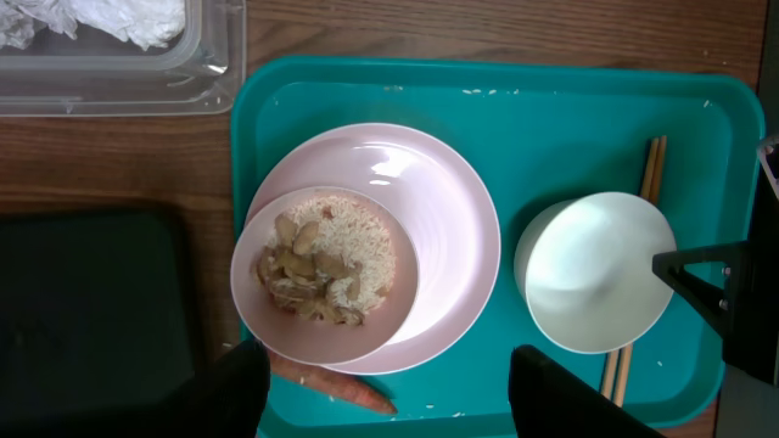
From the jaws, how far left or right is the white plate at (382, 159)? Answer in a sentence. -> In the left-right direction, the white plate at (382, 159) is displaced from the claw by 6 millimeters to the left.
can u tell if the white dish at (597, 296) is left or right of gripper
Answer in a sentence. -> Relative to the gripper, the white dish at (597, 296) is on the right.
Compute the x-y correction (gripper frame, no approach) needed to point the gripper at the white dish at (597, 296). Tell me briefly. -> It's 169 millimeters to the right and 126 millimeters down.
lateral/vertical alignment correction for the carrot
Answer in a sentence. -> The in-plane displacement between the gripper axis and the carrot amounts to 49 millimeters to the left and 164 millimeters down.
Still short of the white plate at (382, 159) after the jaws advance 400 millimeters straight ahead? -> No.
